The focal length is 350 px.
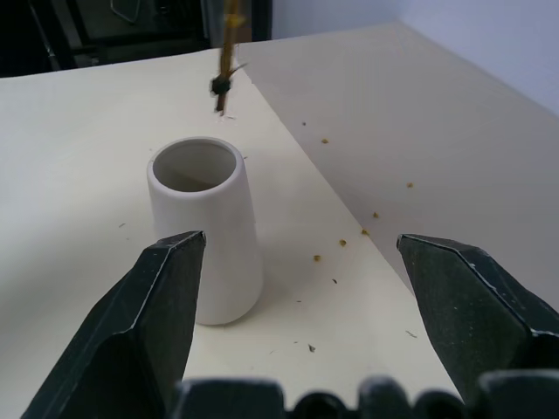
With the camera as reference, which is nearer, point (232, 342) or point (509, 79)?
point (232, 342)

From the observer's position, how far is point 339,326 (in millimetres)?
279

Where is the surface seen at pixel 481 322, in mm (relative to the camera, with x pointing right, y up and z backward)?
(41, -22, -67)

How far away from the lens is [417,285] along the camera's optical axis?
0.311ft

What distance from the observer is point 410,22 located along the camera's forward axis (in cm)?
72.3

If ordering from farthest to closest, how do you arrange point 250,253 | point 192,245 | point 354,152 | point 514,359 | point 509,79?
point 509,79
point 354,152
point 250,253
point 192,245
point 514,359

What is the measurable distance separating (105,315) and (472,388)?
0.073 meters

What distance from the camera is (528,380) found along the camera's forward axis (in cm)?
5.0

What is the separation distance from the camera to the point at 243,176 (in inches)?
8.01

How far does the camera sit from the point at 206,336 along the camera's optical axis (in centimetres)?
26.5

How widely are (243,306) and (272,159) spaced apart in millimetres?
214

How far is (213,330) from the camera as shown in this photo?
0.269 meters

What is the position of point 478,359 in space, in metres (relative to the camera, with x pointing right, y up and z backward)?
(0.041, -0.030, -0.069)

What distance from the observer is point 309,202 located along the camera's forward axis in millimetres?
377

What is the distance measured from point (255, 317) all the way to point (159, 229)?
111 millimetres

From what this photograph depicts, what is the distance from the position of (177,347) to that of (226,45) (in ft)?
0.492

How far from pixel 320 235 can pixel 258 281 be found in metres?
0.106

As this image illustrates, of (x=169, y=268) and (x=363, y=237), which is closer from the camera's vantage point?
(x=169, y=268)

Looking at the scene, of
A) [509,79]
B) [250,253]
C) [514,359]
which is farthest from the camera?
[509,79]

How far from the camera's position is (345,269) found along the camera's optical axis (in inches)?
12.56

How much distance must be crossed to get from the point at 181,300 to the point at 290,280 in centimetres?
23.4

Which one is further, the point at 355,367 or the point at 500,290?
the point at 355,367

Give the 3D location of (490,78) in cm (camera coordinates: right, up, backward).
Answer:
(38.4, 23.4, -60.9)
